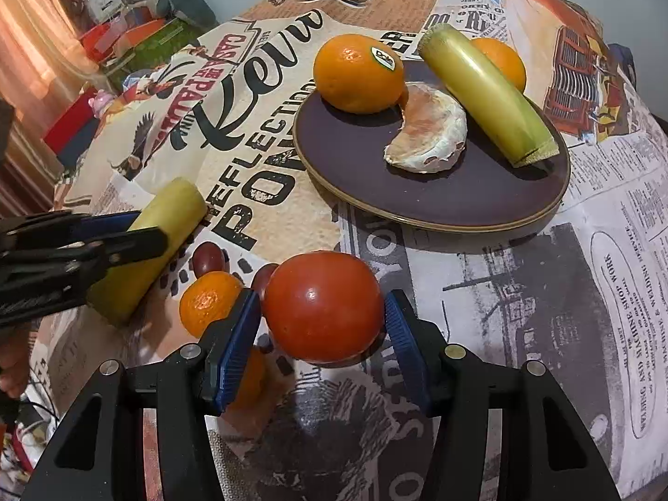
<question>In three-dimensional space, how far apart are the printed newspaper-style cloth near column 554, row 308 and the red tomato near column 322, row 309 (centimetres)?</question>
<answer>11.8 cm</answer>
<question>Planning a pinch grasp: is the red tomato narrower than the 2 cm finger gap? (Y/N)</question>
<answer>N</answer>
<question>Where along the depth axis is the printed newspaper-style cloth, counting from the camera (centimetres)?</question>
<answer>10.4 cm</answer>
